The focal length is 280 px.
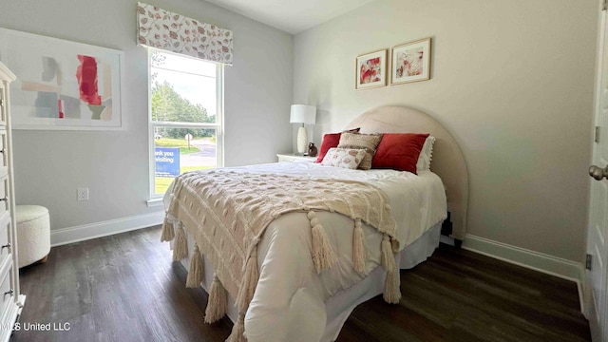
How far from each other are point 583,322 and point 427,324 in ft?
2.84

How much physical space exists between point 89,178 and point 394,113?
3.11 m

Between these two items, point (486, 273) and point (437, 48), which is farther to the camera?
point (437, 48)

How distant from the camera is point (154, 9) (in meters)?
2.86

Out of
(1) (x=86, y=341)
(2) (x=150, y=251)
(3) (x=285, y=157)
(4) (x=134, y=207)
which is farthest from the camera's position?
(3) (x=285, y=157)

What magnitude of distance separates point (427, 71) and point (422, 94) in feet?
0.71

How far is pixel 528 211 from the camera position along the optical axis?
7.24 ft

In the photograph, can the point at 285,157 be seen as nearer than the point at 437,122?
No

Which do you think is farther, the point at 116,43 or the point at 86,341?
the point at 116,43

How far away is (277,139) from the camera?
4.24m

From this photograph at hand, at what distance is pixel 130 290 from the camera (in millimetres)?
1781

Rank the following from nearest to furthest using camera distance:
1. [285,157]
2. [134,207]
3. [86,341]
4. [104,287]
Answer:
1. [86,341]
2. [104,287]
3. [134,207]
4. [285,157]

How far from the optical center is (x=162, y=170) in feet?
10.5

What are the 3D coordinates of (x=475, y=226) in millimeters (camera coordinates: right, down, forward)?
(1539, 499, 2494)

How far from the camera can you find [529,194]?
220 centimetres

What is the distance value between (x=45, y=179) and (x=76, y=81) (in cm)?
91

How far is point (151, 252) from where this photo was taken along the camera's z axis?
2.37 m

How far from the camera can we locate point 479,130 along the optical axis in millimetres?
2424

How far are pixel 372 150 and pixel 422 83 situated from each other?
0.90 m

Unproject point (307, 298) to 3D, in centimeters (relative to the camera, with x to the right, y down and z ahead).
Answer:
(1, 50, 110)

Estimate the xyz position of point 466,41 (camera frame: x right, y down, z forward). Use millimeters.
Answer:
(1441, -1147, 2457)

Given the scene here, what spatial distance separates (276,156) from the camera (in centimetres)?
424

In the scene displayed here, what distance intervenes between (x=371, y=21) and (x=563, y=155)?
2.28 metres
